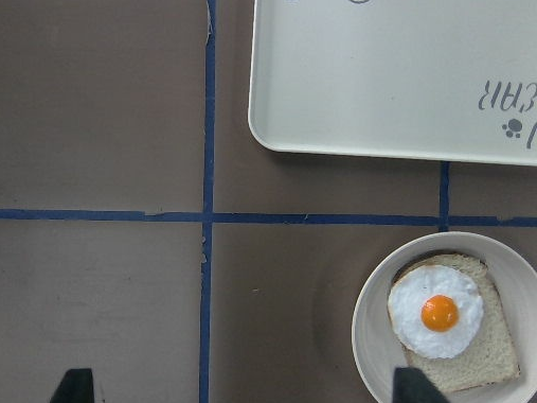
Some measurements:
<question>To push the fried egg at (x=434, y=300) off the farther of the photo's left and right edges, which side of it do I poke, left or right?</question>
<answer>right</answer>
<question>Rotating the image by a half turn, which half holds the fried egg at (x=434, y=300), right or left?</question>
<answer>left</answer>
